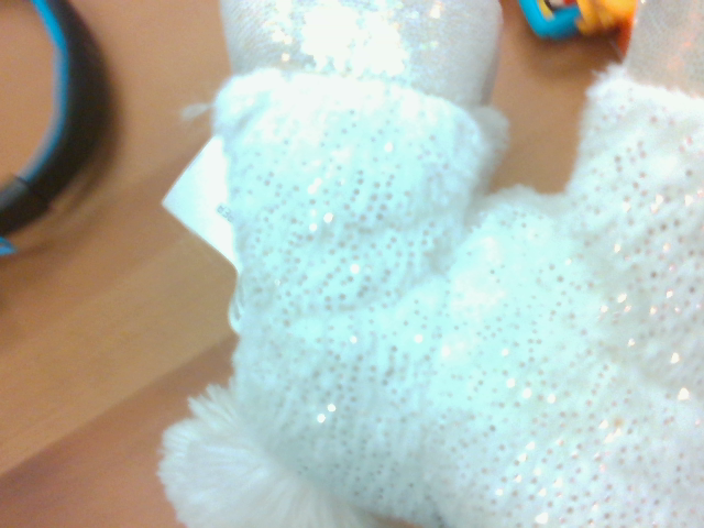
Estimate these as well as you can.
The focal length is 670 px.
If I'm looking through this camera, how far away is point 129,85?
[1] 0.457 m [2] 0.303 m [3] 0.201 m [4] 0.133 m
[2] 0.303 m
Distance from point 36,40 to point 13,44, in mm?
11 mm
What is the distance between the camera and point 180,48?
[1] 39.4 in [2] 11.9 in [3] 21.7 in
[2] 11.9 in
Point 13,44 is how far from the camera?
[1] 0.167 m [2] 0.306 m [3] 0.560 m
[2] 0.306 m
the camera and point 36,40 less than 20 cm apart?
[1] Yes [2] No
[2] No
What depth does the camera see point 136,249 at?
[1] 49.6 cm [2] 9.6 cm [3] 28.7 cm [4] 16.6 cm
[3] 28.7 cm
